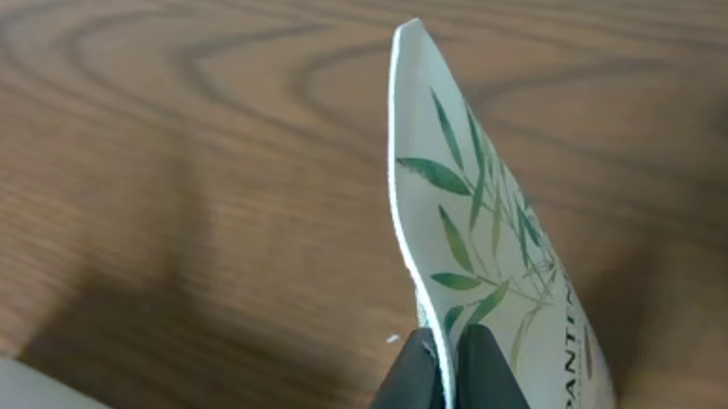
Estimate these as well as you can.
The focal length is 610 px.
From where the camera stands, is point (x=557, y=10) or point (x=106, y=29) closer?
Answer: Point (x=557, y=10).
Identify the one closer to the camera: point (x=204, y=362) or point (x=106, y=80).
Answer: Point (x=204, y=362).
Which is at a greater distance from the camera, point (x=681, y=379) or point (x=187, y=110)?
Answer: Point (x=187, y=110).
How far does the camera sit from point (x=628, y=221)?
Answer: 10.6 inches.
